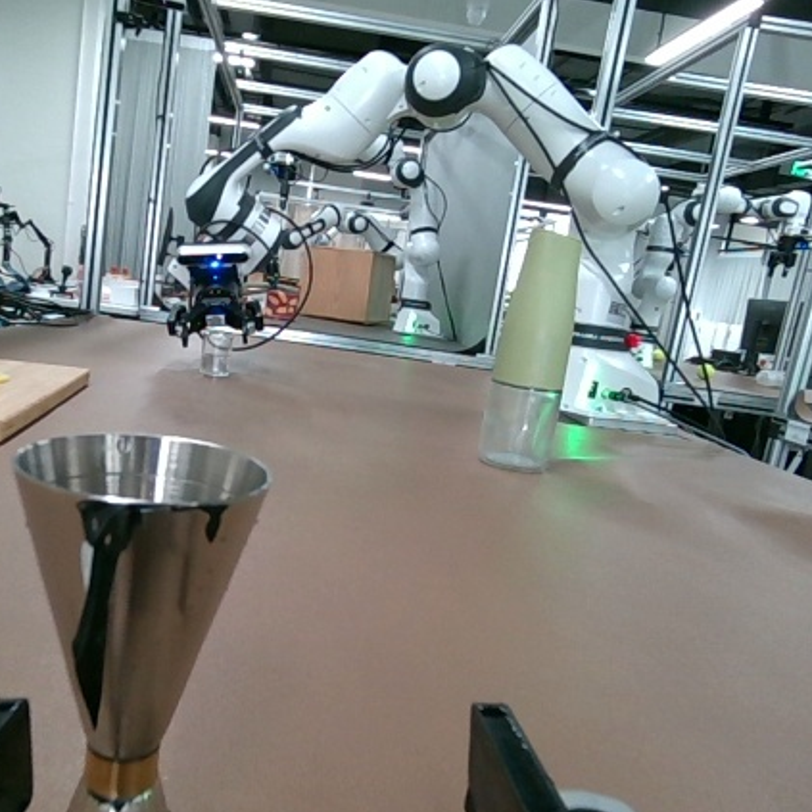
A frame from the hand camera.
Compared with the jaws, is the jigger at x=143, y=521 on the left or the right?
Looks like left.
